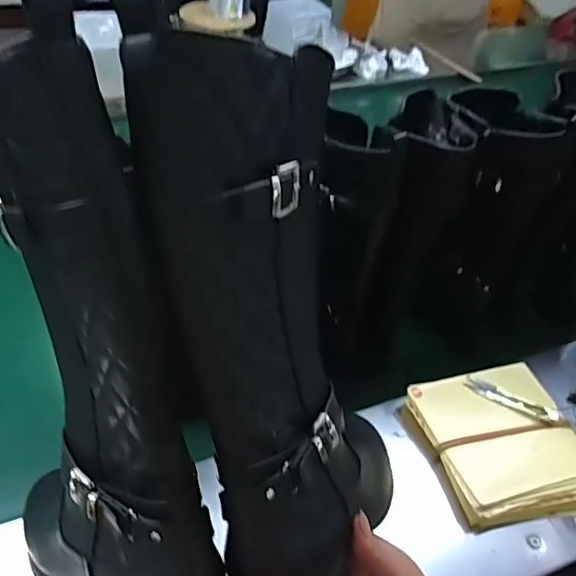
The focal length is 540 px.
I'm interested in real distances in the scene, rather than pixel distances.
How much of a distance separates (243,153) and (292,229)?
2.72 inches

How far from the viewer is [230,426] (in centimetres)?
27.6

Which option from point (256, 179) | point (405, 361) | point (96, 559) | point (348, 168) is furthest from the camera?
point (405, 361)

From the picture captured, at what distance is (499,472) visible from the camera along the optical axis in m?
0.577

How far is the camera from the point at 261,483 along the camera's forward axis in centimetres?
28.5

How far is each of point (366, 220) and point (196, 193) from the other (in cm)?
34.9

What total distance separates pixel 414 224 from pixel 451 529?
330mm

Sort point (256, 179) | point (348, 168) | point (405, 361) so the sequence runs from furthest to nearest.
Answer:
1. point (405, 361)
2. point (348, 168)
3. point (256, 179)

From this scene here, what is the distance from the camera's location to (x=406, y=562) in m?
0.362

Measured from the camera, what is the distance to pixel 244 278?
0.937 ft

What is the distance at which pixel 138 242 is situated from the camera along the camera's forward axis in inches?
9.24

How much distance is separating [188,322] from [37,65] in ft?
0.376

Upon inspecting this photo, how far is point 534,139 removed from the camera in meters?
0.606

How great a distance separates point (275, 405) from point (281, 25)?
4.068 ft

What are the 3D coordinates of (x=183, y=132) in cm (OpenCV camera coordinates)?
(-4.5, -6.2, 24.0)

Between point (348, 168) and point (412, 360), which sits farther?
point (412, 360)

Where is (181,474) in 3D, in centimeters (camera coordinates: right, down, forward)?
(-5.8, 10.1, 27.6)

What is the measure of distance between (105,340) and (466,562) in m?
0.460

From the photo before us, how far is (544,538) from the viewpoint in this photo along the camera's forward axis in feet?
1.786

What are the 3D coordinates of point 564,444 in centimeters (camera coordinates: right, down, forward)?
(31.2, 18.2, 61.9)

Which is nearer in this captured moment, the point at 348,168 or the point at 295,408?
the point at 295,408

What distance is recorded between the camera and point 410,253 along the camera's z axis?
2.180ft

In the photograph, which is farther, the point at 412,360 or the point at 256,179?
the point at 412,360
